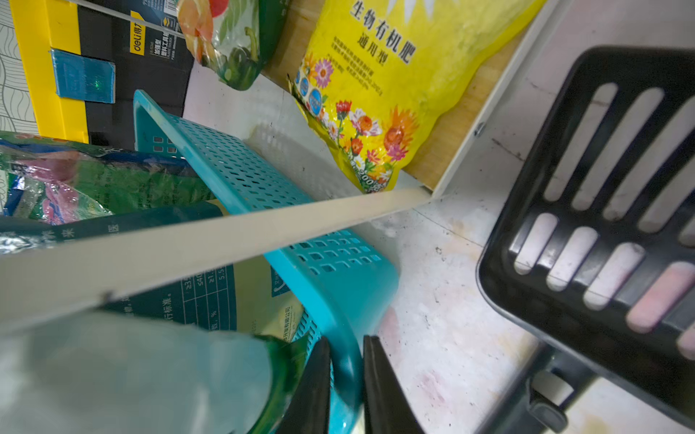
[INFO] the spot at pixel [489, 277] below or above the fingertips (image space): Above
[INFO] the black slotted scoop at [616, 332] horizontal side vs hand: Right
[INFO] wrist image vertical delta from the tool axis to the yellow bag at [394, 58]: Up: 10 cm
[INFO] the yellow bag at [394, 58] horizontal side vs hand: Right
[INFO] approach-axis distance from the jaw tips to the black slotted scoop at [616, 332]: 2 cm
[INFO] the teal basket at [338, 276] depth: 14 cm
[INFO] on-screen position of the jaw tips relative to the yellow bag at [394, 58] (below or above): Below
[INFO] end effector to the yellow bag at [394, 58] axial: 7 cm
